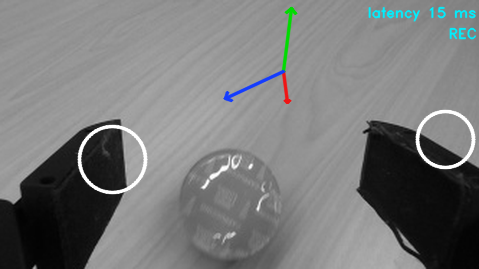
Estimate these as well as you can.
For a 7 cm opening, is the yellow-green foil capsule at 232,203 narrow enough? yes
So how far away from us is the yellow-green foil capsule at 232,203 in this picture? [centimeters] 14.6 cm or so.
